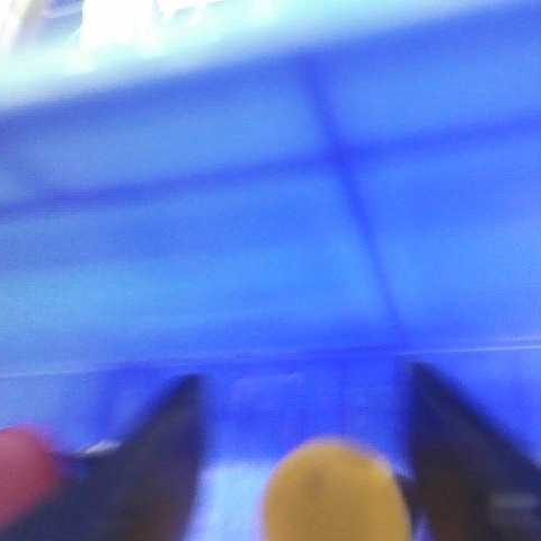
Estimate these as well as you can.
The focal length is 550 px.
Measured left/right from the fingertips, the red button at (2, 480) sits 3.3 inches left.
From the end effector fingertips to the yellow button at (335, 496) it is 1.1 inches.
In camera coordinates, the red button at (2, 480) has a depth of 6.1 inches.
Aligning the fingers with the red button at (2, 480), as seen in the wrist camera, takes a vertical move of 1.6 inches down.
